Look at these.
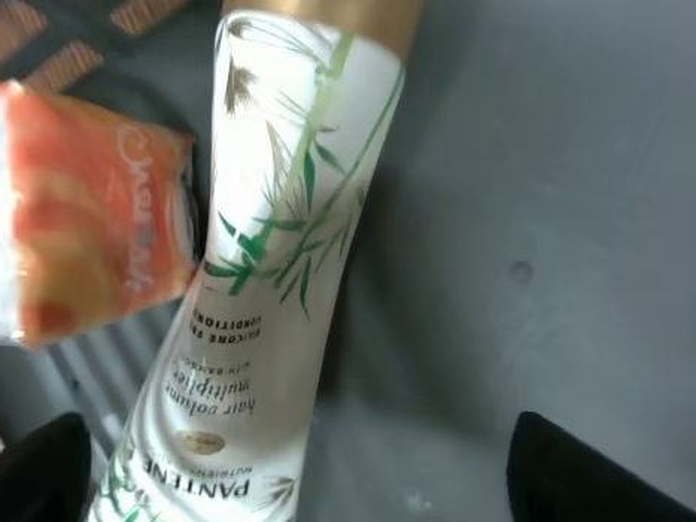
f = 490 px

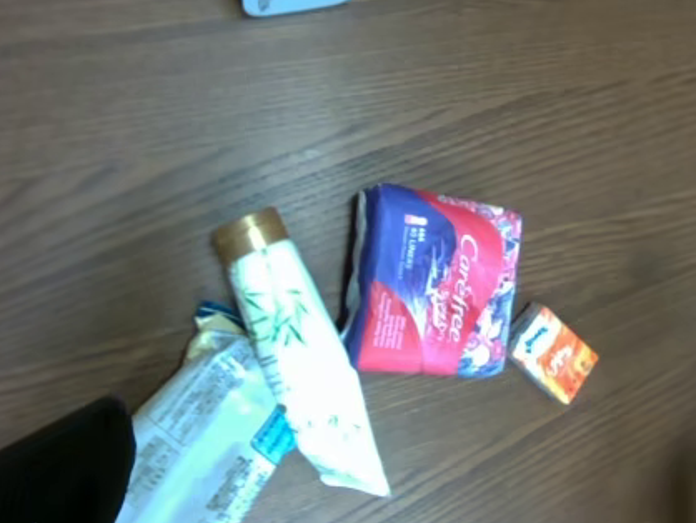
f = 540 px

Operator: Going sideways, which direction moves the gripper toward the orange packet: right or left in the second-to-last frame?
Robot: left
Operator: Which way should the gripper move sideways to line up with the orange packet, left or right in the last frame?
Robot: right
